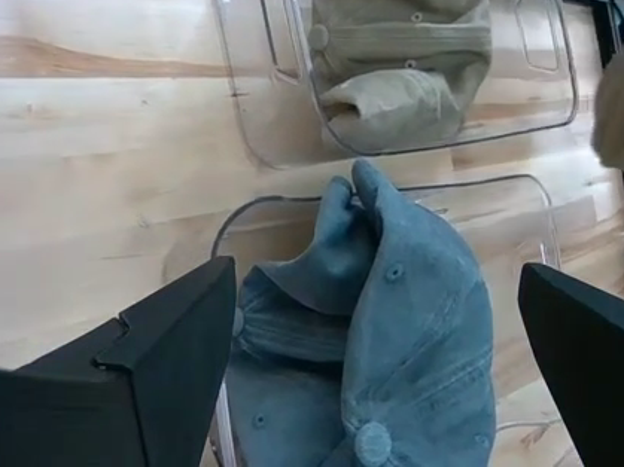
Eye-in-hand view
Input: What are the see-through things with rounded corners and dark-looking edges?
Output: Clear plastic trays or bins
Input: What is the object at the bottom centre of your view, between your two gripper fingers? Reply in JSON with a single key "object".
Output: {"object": "blue cap"}
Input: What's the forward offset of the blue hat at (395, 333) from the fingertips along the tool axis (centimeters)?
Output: about 8.5 centimeters
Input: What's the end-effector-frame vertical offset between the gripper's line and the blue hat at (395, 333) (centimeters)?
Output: 7.2 centimeters down
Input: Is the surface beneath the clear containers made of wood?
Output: Yes, it's wooden.
